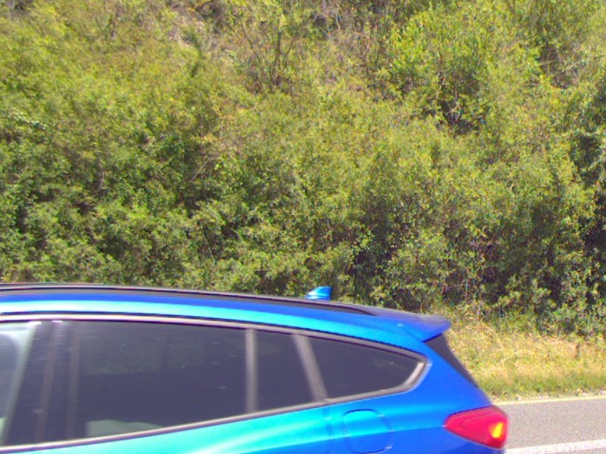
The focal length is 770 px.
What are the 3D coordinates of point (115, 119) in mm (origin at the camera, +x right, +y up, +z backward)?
(-3060, 1690, -13686)

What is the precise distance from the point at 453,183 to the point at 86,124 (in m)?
6.46

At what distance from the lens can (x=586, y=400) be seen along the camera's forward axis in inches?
134

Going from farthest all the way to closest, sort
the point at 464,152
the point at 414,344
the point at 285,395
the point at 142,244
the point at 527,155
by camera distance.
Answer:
the point at 464,152, the point at 527,155, the point at 142,244, the point at 285,395, the point at 414,344

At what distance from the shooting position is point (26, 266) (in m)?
11.9

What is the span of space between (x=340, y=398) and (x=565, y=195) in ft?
39.5

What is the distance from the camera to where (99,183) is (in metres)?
12.4

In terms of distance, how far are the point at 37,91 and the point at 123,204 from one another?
1.91m

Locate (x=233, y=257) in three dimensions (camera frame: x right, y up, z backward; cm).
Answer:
(-112, -50, -1310)

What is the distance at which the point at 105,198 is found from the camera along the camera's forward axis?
11628 mm

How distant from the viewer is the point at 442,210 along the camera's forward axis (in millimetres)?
14791

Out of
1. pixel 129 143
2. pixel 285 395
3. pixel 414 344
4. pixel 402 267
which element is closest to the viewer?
pixel 414 344

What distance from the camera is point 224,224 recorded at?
13.6 meters

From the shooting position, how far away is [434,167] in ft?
47.6

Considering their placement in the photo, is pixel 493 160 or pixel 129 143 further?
pixel 493 160

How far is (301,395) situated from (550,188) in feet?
39.7

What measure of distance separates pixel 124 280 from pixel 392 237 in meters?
4.46

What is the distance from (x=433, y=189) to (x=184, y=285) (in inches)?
188

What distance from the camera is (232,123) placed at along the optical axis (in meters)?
14.7

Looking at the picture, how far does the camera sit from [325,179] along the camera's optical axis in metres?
13.8

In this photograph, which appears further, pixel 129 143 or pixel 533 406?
pixel 129 143

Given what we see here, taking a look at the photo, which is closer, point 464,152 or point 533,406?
point 533,406

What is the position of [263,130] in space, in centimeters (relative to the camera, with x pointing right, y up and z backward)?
(-66, 165, -1438)
